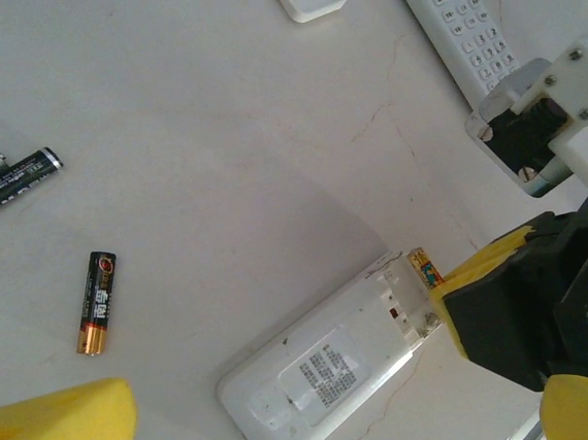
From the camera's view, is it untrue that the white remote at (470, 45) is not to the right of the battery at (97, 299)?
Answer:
Yes
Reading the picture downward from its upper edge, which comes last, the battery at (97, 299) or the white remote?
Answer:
The battery
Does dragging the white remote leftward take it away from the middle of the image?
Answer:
No
